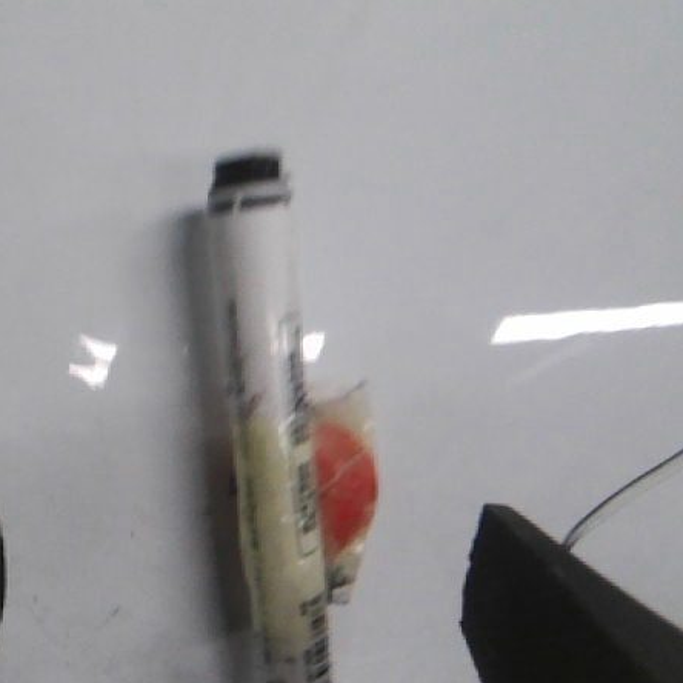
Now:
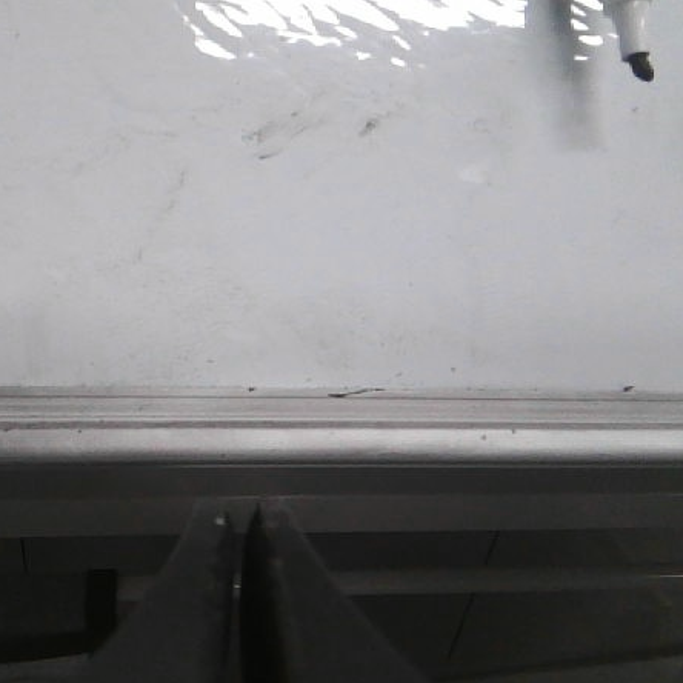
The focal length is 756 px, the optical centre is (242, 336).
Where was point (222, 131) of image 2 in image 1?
out of view
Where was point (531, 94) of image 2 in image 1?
out of view
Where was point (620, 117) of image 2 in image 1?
out of view
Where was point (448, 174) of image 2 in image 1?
out of view
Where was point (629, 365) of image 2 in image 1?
out of view
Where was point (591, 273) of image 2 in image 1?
out of view
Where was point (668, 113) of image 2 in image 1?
out of view
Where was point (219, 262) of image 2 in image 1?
out of view
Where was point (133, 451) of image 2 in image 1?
out of view
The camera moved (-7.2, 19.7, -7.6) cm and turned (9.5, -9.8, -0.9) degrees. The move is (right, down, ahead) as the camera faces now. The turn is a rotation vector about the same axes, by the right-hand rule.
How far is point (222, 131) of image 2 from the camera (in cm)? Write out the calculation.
In image 1: out of view, so can't triangulate
Depth ~ 20.5 cm
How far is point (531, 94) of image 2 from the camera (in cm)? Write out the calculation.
In image 1: out of view, so can't triangulate
Depth ~ 21.5 cm
